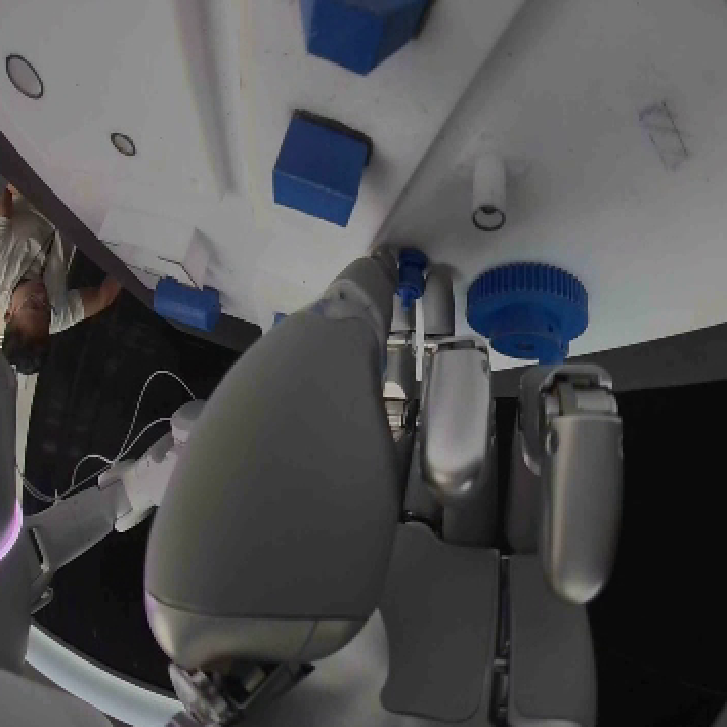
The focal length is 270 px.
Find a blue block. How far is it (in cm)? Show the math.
Location: (320, 162)
Edge pixels: (305, 211), (335, 126)
Span in the image = √((335 - 305)² + (211 - 126)²) = 90 px
Actual span ≈ 2.0 cm
Distance = focal length × actual span / span in the image = 270 × 2.0 / 90 = 6.0 cm
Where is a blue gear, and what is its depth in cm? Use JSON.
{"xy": [525, 310], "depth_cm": 10.4}
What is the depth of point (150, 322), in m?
1.031
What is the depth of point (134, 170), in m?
0.088
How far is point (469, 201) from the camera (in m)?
0.081
